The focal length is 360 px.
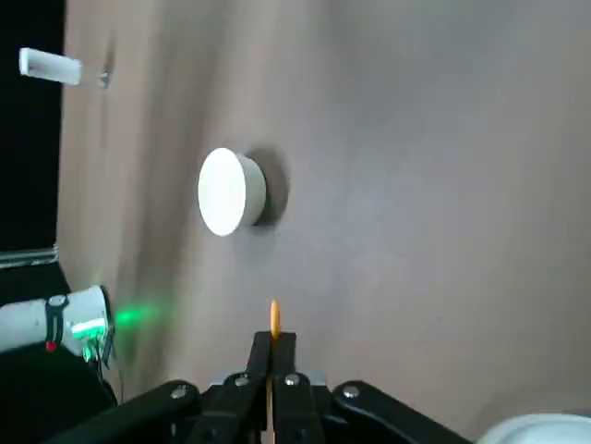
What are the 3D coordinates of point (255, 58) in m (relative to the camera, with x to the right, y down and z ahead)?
(-0.058, -0.230, 0.497)

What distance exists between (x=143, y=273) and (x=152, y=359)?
19.5 cm

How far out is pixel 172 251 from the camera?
27.82 inches

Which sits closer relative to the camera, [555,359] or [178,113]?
[555,359]

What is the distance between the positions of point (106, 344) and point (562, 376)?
108.0 cm

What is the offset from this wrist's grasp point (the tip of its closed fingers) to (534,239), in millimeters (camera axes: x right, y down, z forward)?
(189, -43, 114)

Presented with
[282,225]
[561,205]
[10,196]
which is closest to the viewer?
[561,205]

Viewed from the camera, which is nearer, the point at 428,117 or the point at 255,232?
the point at 428,117

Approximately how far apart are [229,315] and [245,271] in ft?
0.296

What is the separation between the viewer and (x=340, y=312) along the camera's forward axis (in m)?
0.410

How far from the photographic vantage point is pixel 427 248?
0.332m

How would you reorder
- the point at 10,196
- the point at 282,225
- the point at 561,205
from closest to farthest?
the point at 561,205
the point at 282,225
the point at 10,196

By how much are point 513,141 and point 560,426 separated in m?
0.214

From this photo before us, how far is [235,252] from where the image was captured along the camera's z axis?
55.1 cm

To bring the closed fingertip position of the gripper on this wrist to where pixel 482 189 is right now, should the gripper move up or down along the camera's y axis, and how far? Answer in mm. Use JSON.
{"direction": "up", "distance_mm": 83}

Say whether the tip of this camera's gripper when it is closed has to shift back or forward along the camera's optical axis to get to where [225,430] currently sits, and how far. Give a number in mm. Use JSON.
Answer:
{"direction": "back", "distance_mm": 77}

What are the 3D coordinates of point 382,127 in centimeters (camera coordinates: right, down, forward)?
(8.7, -9.7, 35.9)

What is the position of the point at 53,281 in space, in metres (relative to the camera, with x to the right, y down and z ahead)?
(-0.976, 0.232, 1.420)

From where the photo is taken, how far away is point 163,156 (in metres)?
0.714

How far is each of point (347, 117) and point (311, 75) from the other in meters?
0.079

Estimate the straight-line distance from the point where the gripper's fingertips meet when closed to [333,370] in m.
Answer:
0.296

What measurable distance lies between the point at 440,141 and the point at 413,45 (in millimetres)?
95

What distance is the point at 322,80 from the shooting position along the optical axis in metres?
0.412

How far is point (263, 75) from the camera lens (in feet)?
1.595

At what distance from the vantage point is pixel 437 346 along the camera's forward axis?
1.078 ft

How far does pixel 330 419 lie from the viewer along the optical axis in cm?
10.1
